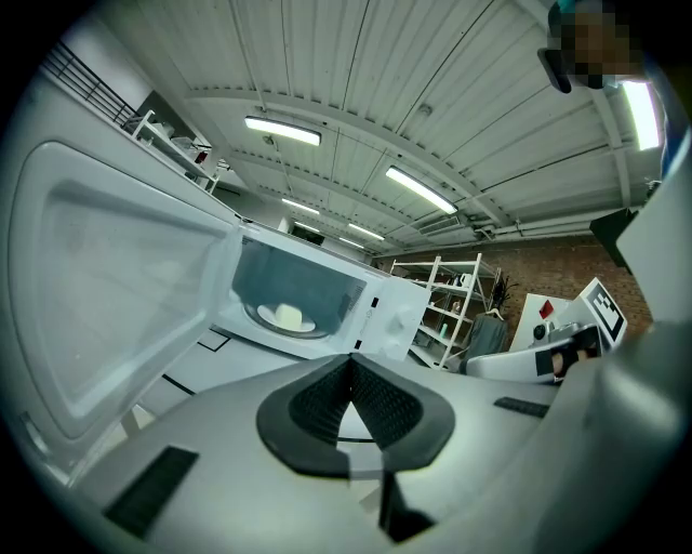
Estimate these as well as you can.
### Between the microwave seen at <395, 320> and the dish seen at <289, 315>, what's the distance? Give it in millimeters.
I get 238 millimeters.

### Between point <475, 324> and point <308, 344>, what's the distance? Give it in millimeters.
I get 2288 millimeters.

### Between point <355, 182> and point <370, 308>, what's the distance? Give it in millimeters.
I get 3381 millimeters.

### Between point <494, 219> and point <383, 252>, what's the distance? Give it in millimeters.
I get 2706 millimeters.

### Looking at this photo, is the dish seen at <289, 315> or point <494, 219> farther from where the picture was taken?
Point <494, 219> is more distant.

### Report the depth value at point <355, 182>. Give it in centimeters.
It's roughly 309.6 centimeters from the lens.

